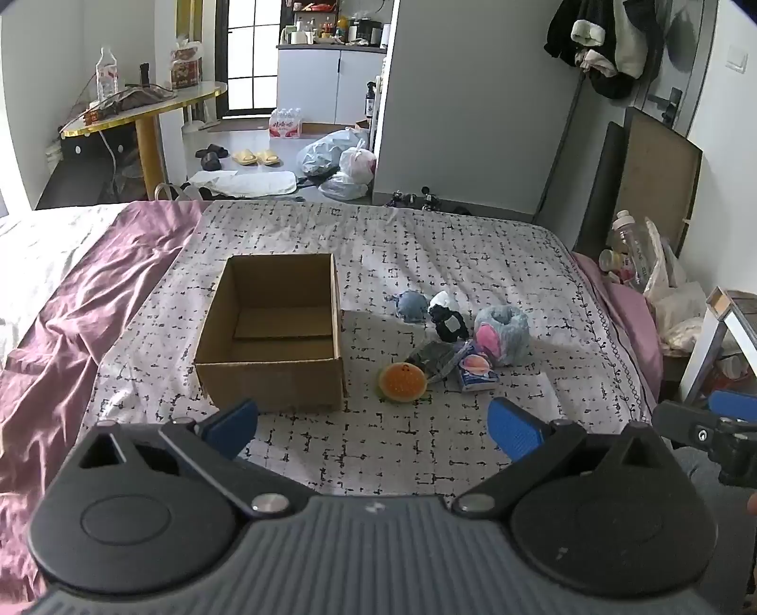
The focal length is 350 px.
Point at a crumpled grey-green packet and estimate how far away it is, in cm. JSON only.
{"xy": [433, 357], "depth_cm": 43.7}
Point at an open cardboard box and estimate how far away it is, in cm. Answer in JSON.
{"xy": [271, 374], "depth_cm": 33.8}
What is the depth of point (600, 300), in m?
0.621
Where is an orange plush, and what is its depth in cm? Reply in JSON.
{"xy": [402, 382], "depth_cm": 41.8}
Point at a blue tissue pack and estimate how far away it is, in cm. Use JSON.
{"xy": [478, 372], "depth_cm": 43.7}
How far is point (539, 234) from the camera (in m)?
0.780
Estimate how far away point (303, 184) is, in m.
1.816
